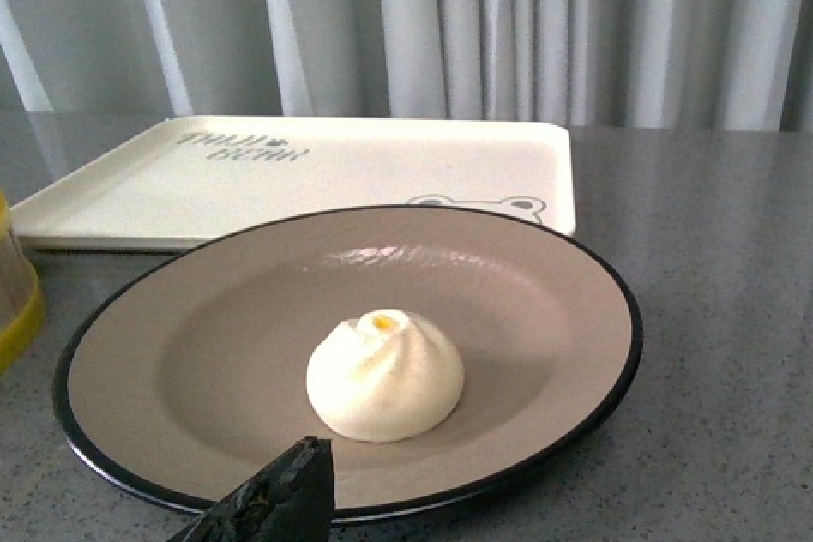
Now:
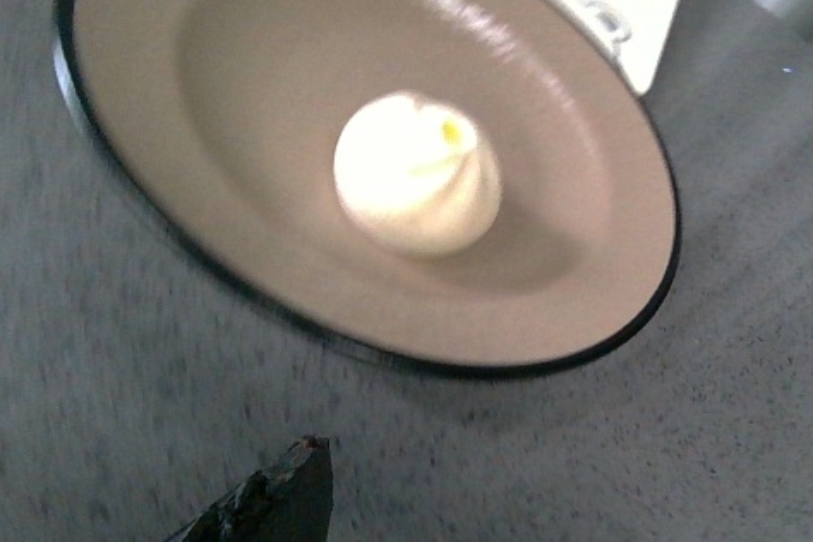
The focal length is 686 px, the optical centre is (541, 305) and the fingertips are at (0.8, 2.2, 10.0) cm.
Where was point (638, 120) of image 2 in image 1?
[559, 245]
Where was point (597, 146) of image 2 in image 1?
[535, 281]
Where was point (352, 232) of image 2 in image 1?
[352, 444]
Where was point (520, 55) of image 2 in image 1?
[442, 257]
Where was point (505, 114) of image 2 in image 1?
[451, 301]
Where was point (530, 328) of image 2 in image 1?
[525, 433]
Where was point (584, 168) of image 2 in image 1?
[533, 303]
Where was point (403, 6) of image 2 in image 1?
[333, 275]
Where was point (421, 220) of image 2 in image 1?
[392, 400]
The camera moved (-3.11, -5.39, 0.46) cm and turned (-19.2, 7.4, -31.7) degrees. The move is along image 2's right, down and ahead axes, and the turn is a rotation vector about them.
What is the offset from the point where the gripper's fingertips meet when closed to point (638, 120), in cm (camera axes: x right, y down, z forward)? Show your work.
Match in image 1: (559, 245)
Lens distortion: small
Without the rotation = (559, 245) rotated by (19.2, -7.4, 31.7) degrees = (570, 4)
Parallax in y = 4 - 120 = -116 px
Pixels from centre = 4 - 305 = -301 px
Depth = (focal length · move down - pixels from centre · move ahead) / parallax = (686 · (-5.39) - (-301) · 0.46) / (-116) = (-3697.54 - (-138.46)) / (-116) = -3559.08 / (-116) = 30.7 cm
Right of the camera = (x - centre x) · depth / focal length = (638 - 541) · 30.7 / 686 = 4.3 cm
Down from the camera = (y - centre y) · depth / focal length = (120 - 305) · 30.7 / 686 = -8.3 cm
Offset = (right, down, depth) - fingertips = (4.3, -8.3, 30.7) - (0.8, 2.2, 10.0) = (3.5, -10.5, 20.7) cm
If I closed now, would that point be between the fingertips? no
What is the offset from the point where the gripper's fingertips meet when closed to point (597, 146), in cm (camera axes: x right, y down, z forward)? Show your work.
Match in image 1: (535, 281)
Lens distortion: small
Without the rotation = (535, 281) rotated by (19.2, -7.4, 31.7) degrees = (527, 25)
Parallax in y = 25 - 146 = -121 px
Pixels from centre = 25 - 305 = -280 px
Depth = (focal length · move down - pixels from centre · move ahead) / parallax = (686 · (-5.39) - (-280) · 0.46) / (-121) = (-3697.54 - (-128.8)) / (-121) = -3568.74 / (-121) = 29.5 cm
Right of the camera = (x - centre x) · depth / focal length = (597 - 541) · 29.5 / 686 = 2.4 cm
Down from the camera = (y - centre y) · depth / focal length = (146 - 305) · 29.5 / 686 = -6.8 cm
Offset = (right, down, depth) - fingertips = (2.4, -6.8, 29.5) - (0.8, 2.2, 10.0) = (1.6, -9.0, 19.5) cm
If I closed now, would that point be between the fingertips? no
